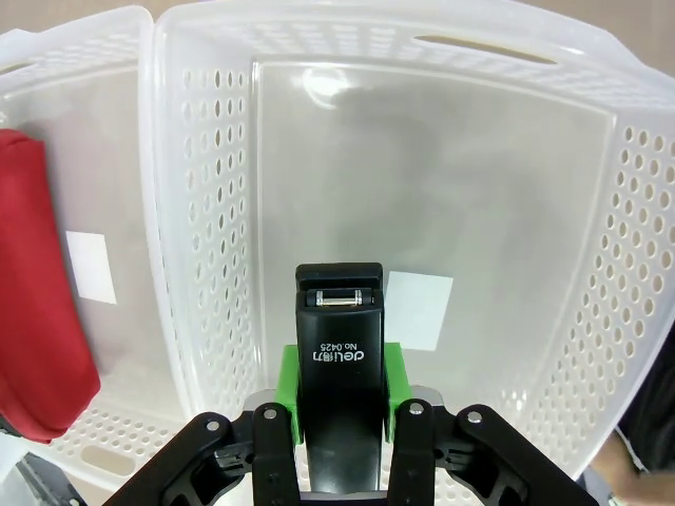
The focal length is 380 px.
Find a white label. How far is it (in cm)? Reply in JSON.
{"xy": [419, 309], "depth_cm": 21.0}
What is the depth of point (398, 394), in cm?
11.2
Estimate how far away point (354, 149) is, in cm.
17.7
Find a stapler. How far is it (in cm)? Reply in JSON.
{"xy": [340, 394], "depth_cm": 11.4}
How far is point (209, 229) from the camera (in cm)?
15.0
